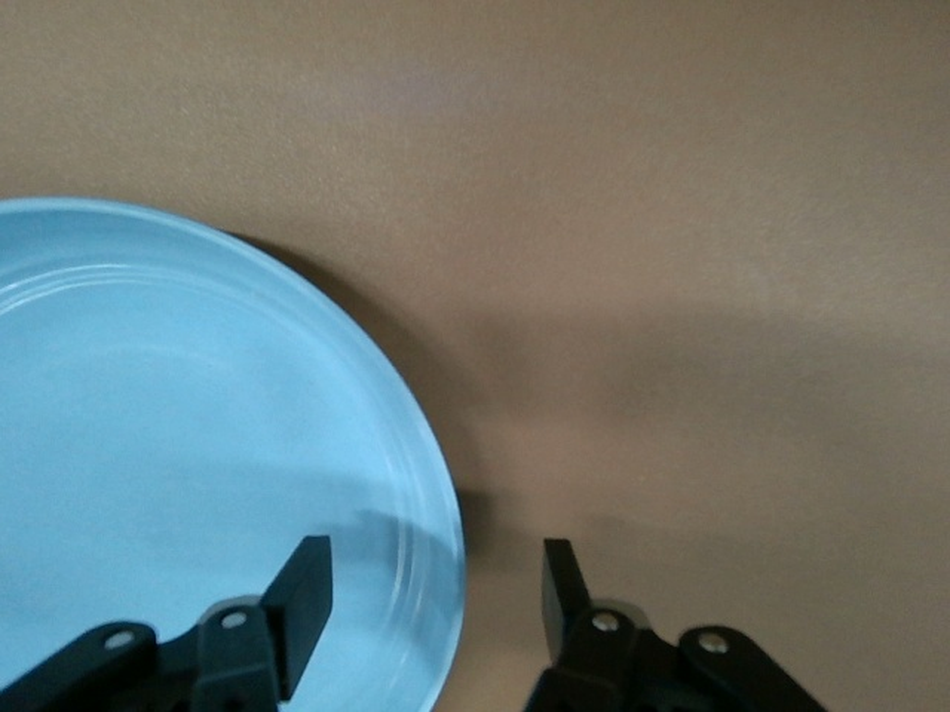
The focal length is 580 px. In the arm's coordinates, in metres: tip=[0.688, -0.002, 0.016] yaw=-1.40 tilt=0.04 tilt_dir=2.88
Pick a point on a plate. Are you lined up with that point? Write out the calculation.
Plate: at (178, 444)
Where the gripper would land: (441, 561)
Offset right in the image ≈ -0.080 m
Offset up in the image ≈ 0.033 m
Image right, in the arm's axes = (cos(yaw), sin(yaw)) = (cos(-1.40), sin(-1.40)) = (0.170, -0.985)
Image up, in the arm's axes = (-sin(yaw), cos(yaw)) = (0.985, 0.170)
Move = offset right * image right + offset up * image up = -0.080 * (0.170, -0.985) + 0.033 * (0.985, 0.170) = (0.019, 0.084) m
Target = tip + move = (0.688, -0.002) + (0.019, 0.084) = (0.707, 0.082) m
Distance to move = sqrt(0.019^2 + 0.084^2) = 0.086 m
Lined up (within 0.02 m)? 0.086 >= 0.02, so no
